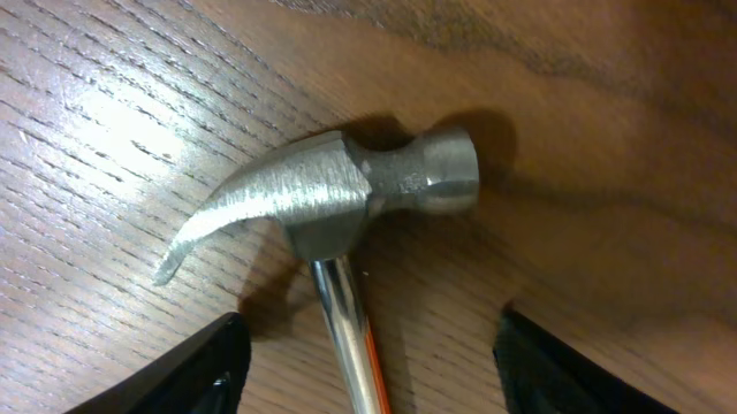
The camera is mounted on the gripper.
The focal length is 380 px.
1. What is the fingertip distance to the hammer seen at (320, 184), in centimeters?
4.7
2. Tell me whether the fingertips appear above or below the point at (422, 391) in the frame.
above
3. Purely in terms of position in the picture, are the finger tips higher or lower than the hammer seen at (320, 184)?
lower
